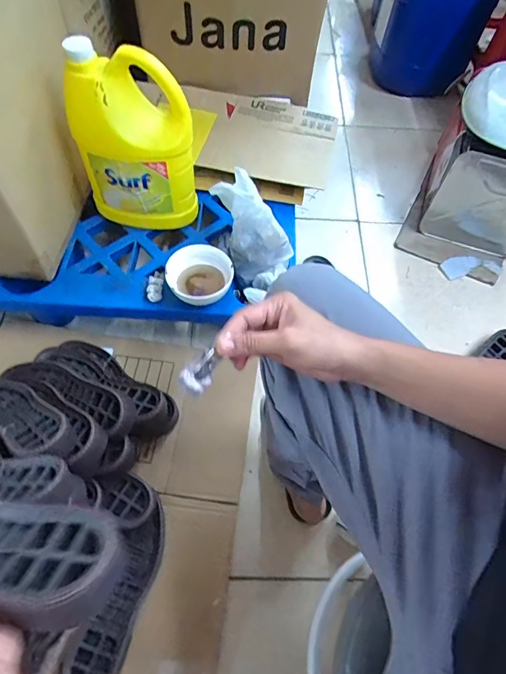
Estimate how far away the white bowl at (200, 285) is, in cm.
71.6
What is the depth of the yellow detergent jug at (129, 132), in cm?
68.7
